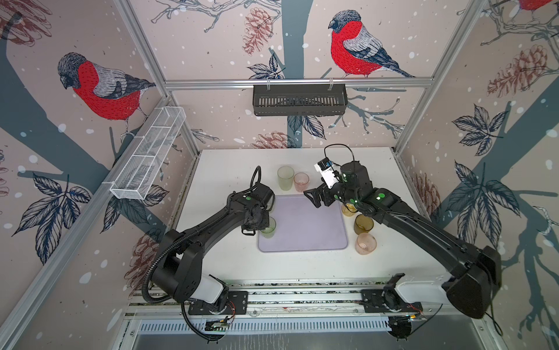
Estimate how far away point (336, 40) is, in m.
0.84
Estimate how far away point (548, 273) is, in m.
0.54
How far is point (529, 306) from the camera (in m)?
0.58
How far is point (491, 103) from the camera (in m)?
0.67
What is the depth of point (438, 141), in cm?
93.2
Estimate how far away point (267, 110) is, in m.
0.93
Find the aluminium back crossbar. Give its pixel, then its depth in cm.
(256, 83), 94.5 cm
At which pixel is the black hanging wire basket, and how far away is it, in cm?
(268, 100), 95.2 cm
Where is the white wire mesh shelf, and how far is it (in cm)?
(131, 183), 70.3 cm
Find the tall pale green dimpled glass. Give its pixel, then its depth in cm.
(285, 174), 98.6 cm
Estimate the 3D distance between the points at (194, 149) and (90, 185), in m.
0.62
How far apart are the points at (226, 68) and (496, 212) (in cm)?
110.7
